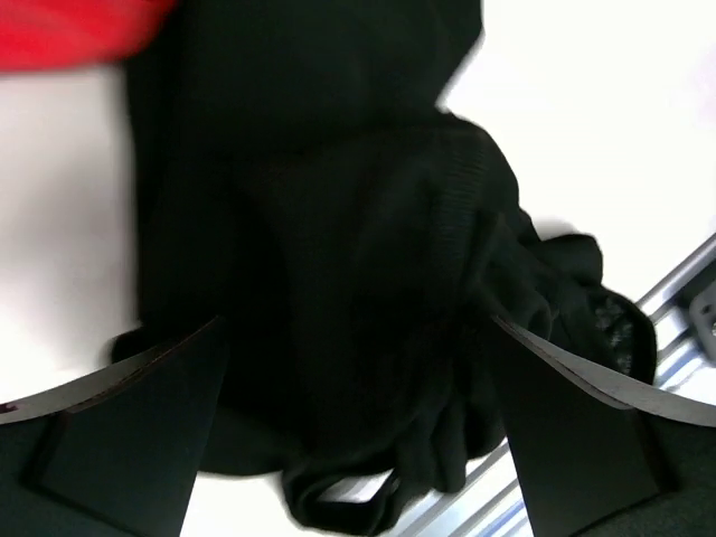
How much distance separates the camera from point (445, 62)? 15 centimetres
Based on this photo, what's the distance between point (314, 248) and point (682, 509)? 9 centimetres
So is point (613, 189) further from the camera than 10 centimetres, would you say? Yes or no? yes
